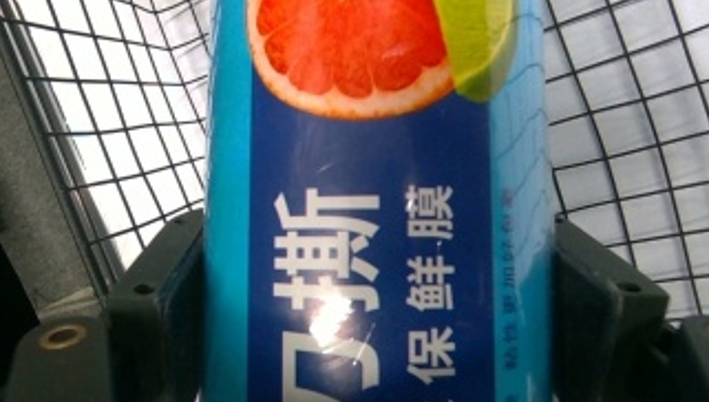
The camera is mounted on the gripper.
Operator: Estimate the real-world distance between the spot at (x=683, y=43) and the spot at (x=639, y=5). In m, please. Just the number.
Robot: 0.015
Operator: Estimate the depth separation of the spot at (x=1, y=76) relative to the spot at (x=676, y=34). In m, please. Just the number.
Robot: 0.903
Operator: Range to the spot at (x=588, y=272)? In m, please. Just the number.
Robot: 0.076
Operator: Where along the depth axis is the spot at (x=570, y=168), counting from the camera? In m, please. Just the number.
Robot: 0.146
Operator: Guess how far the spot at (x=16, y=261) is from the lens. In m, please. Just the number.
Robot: 1.140
